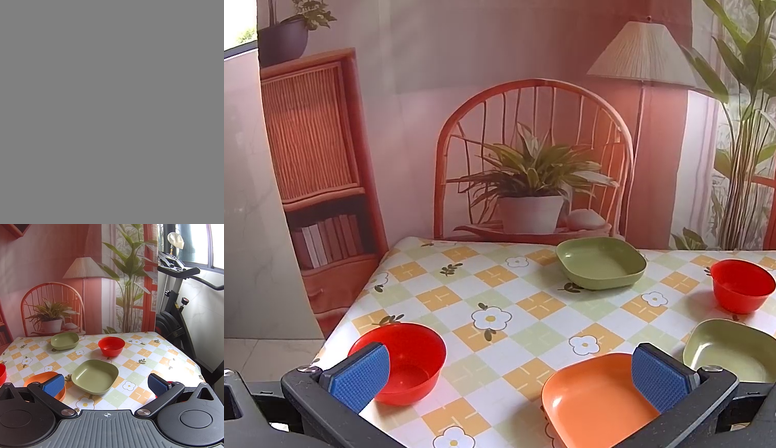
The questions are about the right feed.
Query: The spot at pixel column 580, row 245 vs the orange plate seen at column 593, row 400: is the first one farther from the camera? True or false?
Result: true
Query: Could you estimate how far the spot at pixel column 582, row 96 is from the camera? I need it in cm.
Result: 71.1 centimeters
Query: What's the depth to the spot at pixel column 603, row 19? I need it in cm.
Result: 64.3 centimeters
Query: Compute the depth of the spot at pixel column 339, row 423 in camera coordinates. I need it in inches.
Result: 2.7 inches
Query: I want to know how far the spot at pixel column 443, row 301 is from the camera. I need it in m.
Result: 0.593 meters
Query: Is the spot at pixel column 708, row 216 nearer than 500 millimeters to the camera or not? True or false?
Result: false
